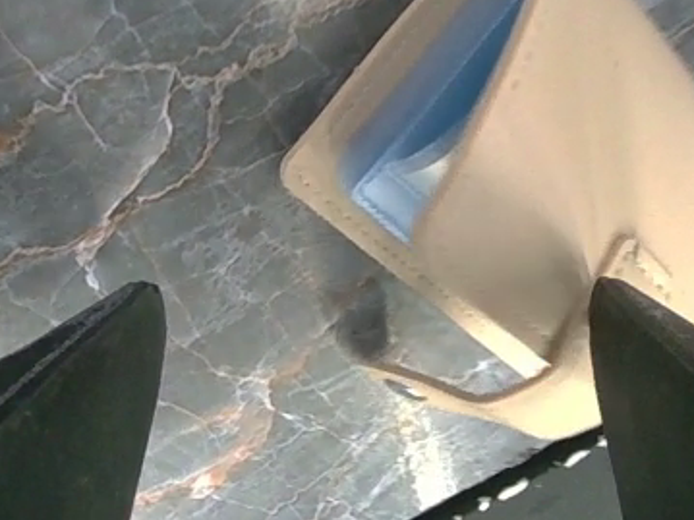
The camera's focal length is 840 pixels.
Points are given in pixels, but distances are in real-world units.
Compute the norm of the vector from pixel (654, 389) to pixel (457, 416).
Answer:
They're about 10.7 cm apart.
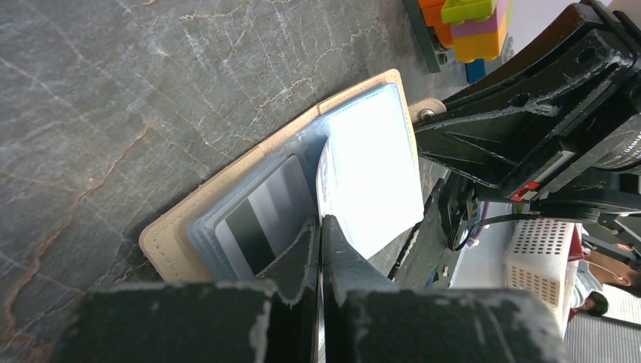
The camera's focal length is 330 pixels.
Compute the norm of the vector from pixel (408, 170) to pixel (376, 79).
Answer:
They're about 5.8 cm apart.
